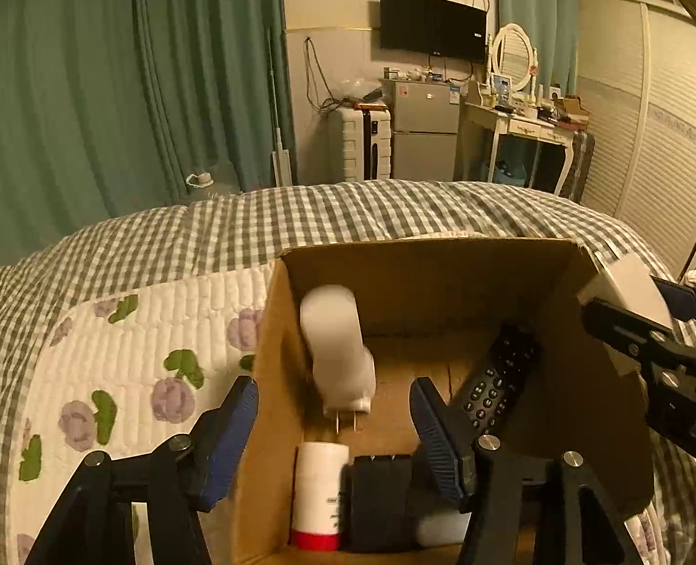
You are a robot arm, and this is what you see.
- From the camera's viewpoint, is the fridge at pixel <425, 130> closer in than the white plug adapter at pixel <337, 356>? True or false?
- False.
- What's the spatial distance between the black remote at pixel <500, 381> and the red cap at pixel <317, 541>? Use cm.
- Approx. 17.3 cm.
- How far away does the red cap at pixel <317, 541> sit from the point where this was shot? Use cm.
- Approx. 13.8 cm.
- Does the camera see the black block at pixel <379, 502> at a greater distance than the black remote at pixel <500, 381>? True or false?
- False.
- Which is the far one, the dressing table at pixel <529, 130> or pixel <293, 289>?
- The dressing table at pixel <529, 130>.
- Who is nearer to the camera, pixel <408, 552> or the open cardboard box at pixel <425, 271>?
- Pixel <408, 552>.
